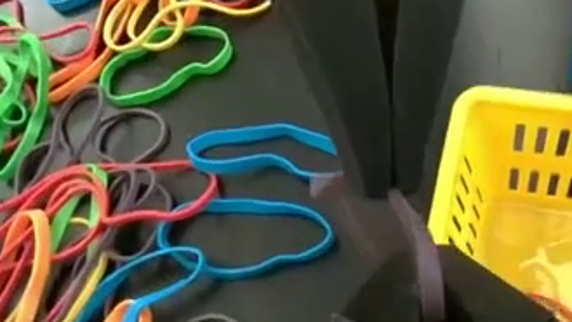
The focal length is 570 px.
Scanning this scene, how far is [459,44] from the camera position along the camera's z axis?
0.831 ft

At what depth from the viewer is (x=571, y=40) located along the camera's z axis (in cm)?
23.6

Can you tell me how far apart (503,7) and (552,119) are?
107 millimetres

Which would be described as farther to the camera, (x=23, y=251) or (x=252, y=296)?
(x=23, y=251)

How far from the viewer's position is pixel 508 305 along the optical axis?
0.07 meters

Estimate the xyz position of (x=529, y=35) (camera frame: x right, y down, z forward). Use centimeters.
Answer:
(10.9, -5.7, 24.4)

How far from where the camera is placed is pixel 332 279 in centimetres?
22.3

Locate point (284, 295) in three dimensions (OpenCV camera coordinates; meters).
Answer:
(0.000, 0.053, 0.227)

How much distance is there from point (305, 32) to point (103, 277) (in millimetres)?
200

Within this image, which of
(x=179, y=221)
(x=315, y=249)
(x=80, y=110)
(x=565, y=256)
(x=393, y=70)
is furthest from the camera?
(x=80, y=110)

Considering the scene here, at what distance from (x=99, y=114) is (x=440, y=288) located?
24.9cm

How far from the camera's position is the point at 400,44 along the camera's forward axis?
0.277 ft

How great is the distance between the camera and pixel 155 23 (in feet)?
1.00

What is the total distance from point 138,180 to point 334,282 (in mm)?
106

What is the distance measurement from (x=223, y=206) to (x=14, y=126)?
0.13 metres

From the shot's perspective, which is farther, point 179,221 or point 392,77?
point 179,221

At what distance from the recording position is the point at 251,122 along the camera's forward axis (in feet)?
0.89

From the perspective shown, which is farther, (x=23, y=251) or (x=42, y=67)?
(x=42, y=67)

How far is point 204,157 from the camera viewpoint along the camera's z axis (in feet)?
0.88

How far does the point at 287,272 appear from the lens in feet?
0.76

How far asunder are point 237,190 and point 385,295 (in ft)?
0.59

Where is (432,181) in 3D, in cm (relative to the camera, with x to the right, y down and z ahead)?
(6.0, 0.9, 22.7)

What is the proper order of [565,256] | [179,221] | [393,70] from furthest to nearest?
[179,221] → [565,256] → [393,70]
